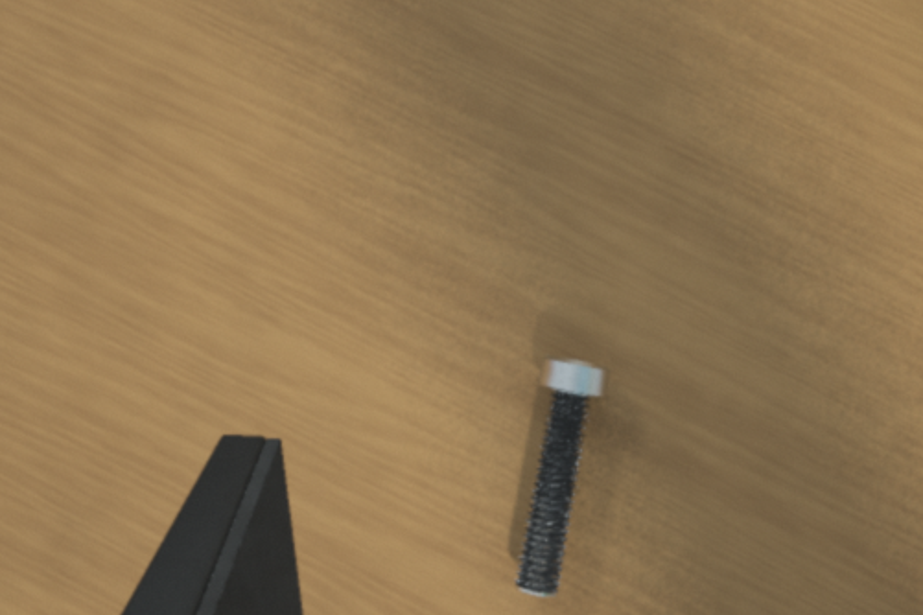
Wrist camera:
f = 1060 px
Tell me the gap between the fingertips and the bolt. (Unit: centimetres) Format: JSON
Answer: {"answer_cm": 18.1}
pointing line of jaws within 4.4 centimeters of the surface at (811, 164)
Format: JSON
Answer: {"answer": false}
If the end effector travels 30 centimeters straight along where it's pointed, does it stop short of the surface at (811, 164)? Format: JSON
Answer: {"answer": false}
